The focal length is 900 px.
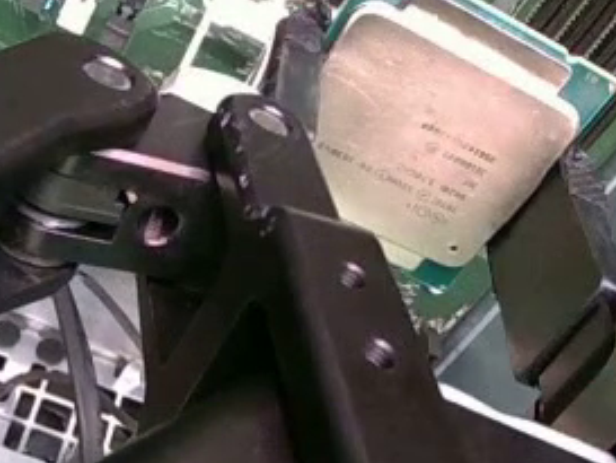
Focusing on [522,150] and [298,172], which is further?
[522,150]

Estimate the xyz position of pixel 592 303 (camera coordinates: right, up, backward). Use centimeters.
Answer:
(4.1, -1.0, -12.6)

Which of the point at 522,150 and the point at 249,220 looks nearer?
the point at 249,220

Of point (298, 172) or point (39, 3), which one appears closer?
point (298, 172)

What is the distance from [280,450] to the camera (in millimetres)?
75

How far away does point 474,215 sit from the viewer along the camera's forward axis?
153mm

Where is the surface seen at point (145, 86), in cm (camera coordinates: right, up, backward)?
(-2.0, 1.8, -10.9)

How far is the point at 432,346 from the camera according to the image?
299mm

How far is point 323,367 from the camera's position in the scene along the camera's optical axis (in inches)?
2.97

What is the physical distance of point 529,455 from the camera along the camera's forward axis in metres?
0.088

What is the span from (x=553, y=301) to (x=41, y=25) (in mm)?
161

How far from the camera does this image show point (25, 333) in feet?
1.043

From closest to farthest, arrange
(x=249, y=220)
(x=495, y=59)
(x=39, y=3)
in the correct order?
(x=249, y=220)
(x=495, y=59)
(x=39, y=3)

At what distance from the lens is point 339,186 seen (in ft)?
0.497

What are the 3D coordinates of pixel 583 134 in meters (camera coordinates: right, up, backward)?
(0.077, 0.027, -0.245)

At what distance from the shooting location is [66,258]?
0.342 feet

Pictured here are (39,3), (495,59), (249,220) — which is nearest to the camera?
(249,220)

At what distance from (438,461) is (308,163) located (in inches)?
1.87

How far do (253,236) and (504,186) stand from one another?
68 millimetres

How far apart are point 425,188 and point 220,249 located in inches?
2.01

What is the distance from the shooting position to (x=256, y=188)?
99mm

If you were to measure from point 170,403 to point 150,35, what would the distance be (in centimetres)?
15.3
